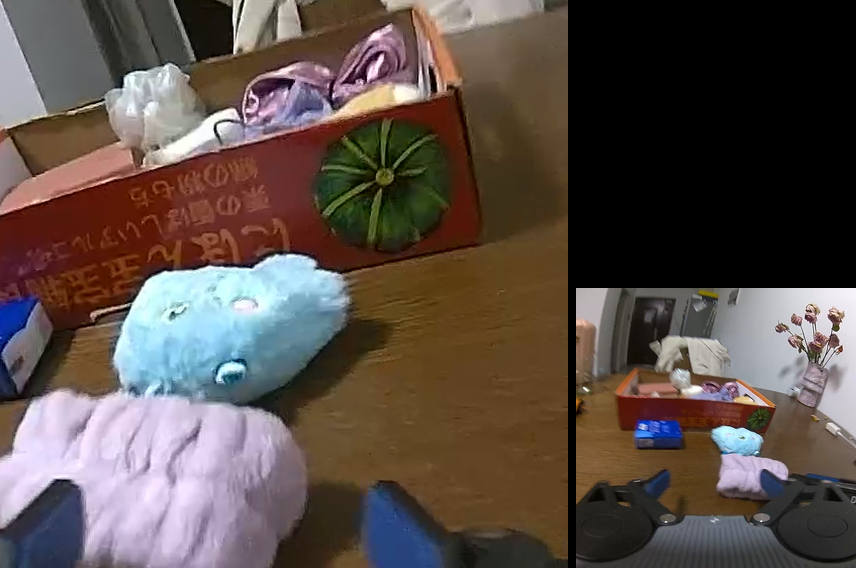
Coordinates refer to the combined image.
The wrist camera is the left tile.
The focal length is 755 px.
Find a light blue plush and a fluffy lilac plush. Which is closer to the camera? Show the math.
Light blue plush: at (226, 327), depth ~ 25.3 cm
Fluffy lilac plush: at (163, 498), depth ~ 18.3 cm
Comparison: 18.3 < 25.3
Answer: fluffy lilac plush
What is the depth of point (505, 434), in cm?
21.3
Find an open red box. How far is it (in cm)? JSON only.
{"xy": [222, 226], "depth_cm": 32.3}
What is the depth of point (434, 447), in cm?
22.1
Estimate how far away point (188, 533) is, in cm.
17.6
